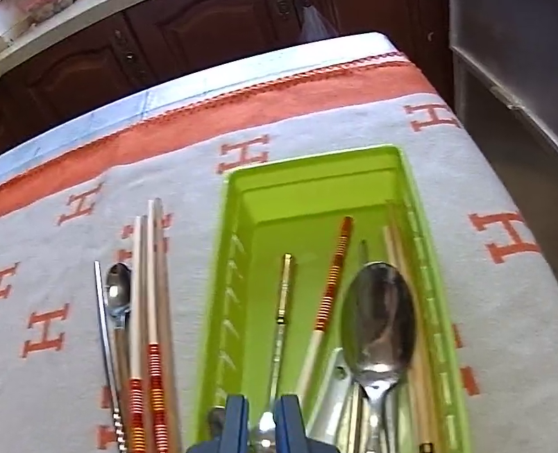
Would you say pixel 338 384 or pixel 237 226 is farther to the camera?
pixel 237 226

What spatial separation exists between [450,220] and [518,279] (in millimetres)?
63

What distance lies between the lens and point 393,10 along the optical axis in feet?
2.97

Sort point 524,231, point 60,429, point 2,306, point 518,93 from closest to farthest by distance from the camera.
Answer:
point 60,429
point 524,231
point 2,306
point 518,93

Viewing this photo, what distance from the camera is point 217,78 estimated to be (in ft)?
1.72

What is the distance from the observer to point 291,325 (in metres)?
0.24

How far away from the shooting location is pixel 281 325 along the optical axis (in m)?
0.24

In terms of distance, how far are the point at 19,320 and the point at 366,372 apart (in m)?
0.29

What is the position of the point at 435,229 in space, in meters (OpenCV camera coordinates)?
(0.103, 0.000, 0.268)

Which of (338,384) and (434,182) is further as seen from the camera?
(434,182)

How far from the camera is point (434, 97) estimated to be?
0.38 metres

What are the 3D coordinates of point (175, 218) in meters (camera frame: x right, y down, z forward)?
(-0.084, -0.007, 0.339)

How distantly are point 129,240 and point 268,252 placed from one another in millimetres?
127

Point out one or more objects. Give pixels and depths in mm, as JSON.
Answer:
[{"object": "small steel spoon", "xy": [117, 288], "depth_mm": 287}, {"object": "lime green utensil tray", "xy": [313, 180], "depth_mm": 285}, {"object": "large steel spoon", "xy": [378, 318], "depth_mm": 203}]

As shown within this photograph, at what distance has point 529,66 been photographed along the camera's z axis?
0.64 metres

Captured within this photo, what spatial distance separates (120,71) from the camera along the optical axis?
920mm

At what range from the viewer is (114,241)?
0.34m

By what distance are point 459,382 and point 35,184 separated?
503 mm
